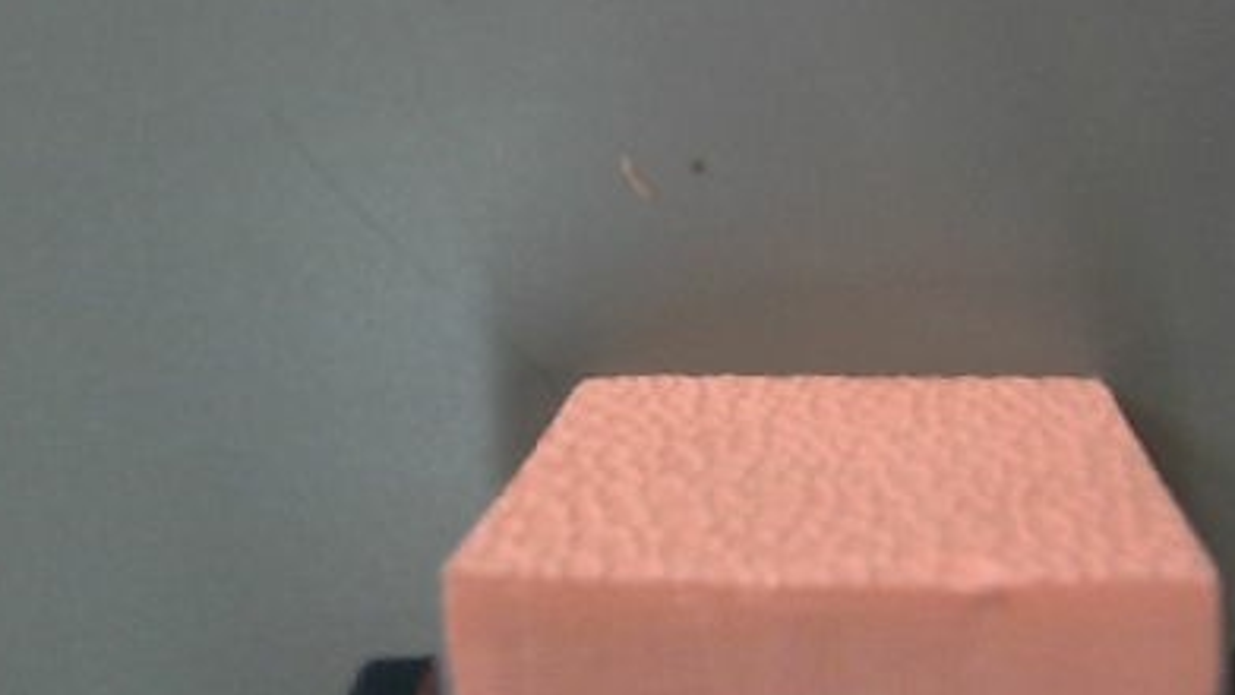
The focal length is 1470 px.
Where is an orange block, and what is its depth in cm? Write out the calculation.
Position in the image: (816, 649)
Edge pixels: (450, 650), (1220, 650)
Apparent size = 1220 - 450 = 770 px
Actual size ≈ 6.0 cm
Distance from the camera = focal length × actual size / apparent size = 1470 × 6.0 / 770 = 11.5 cm
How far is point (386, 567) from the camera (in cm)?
18.1
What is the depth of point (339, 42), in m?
0.174
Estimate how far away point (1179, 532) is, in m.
0.126
